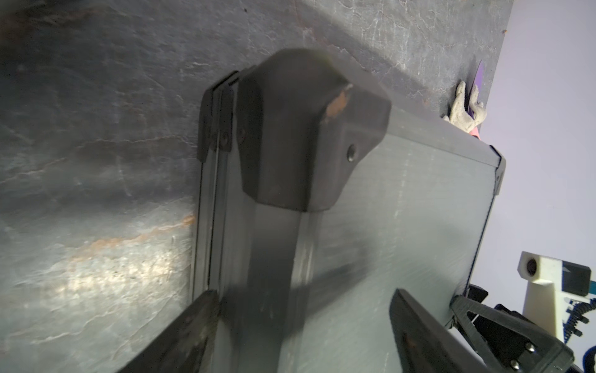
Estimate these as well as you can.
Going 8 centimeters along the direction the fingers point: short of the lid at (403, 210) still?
No
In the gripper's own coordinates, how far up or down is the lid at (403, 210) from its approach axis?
Up by 2.5 centimeters
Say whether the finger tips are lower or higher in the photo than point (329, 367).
Higher
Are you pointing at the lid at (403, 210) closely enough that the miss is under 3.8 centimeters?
No
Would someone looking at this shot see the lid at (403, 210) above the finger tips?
Yes
